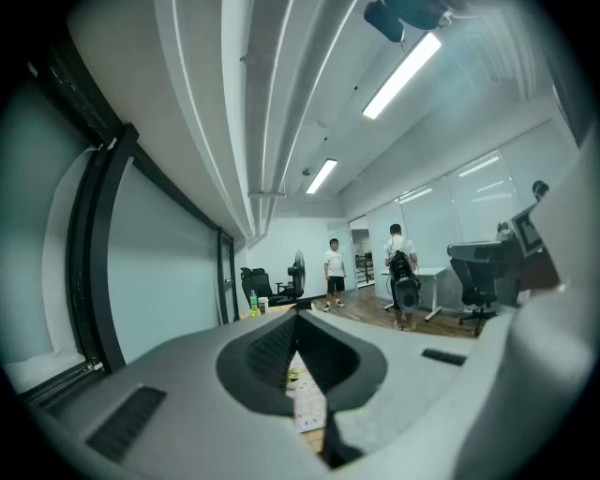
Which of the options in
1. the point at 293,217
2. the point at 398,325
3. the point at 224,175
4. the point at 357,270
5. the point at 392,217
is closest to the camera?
the point at 224,175

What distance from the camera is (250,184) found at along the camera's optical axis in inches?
49.46

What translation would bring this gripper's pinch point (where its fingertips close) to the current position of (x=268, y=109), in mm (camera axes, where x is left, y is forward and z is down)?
(171, 471, -743)

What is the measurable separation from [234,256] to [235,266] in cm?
20.2

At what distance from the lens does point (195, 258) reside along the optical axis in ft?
3.924

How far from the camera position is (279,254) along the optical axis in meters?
3.784

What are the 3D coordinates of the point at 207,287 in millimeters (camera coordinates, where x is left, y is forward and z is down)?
(1056, 1416, 552)

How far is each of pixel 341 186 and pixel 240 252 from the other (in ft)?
10.988

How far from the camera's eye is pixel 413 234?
2.417 metres

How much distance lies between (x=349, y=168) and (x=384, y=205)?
1.266m

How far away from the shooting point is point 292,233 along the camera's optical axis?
398.0cm

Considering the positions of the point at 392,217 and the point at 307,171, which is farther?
the point at 392,217

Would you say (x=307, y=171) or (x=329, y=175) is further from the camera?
(x=329, y=175)

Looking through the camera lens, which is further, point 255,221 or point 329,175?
point 329,175

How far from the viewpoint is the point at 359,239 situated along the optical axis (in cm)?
450.8

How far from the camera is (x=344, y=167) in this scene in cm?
314.9

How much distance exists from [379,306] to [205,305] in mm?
3219

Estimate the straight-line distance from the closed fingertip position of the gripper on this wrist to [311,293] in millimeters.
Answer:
4052

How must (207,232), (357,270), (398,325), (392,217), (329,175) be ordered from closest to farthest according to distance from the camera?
(207,232) < (398,325) < (392,217) < (329,175) < (357,270)

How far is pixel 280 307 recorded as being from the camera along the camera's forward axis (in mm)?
1405

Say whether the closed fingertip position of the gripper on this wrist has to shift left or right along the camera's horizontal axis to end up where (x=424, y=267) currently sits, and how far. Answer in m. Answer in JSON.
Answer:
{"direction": "right", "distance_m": 2.419}

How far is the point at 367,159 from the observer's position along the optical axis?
283.8cm

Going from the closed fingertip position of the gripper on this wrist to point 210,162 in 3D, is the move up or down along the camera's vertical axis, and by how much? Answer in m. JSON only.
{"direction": "up", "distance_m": 0.526}

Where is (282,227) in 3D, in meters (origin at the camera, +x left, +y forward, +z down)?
(0.472, 3.925, -0.342)

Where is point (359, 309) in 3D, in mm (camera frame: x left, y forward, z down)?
(-1290, 2725, 1516)

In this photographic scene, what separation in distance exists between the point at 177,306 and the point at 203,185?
892 mm

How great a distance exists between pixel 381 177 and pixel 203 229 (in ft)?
12.071
